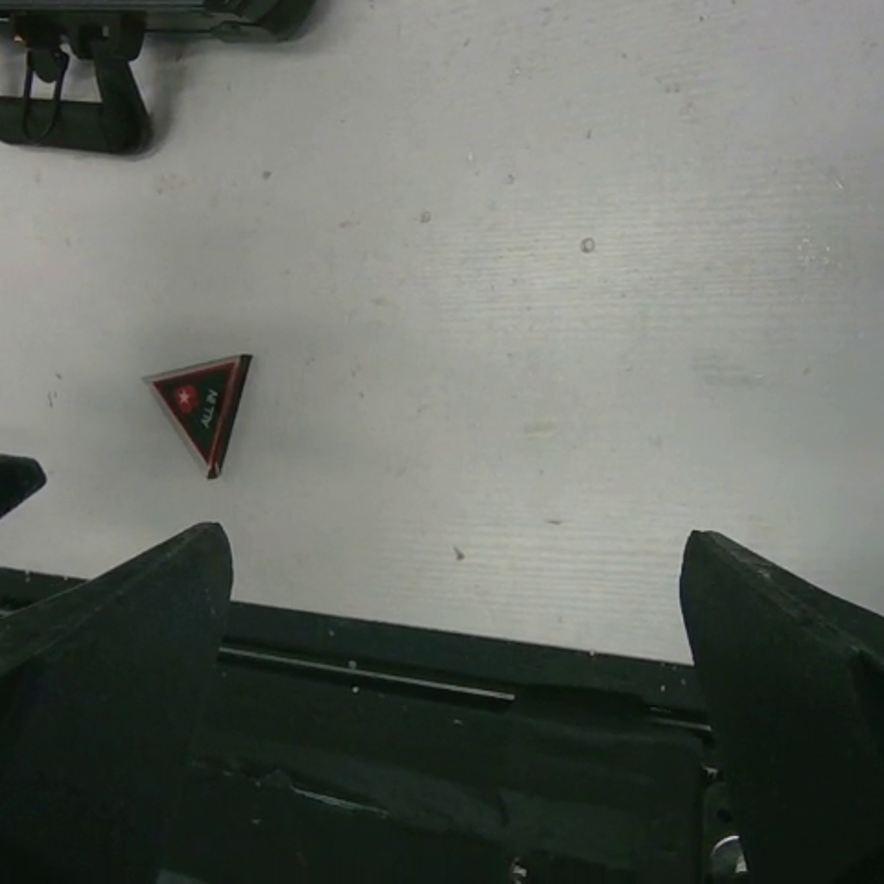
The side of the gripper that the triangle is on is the left.
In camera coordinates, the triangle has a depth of 42.3 cm.
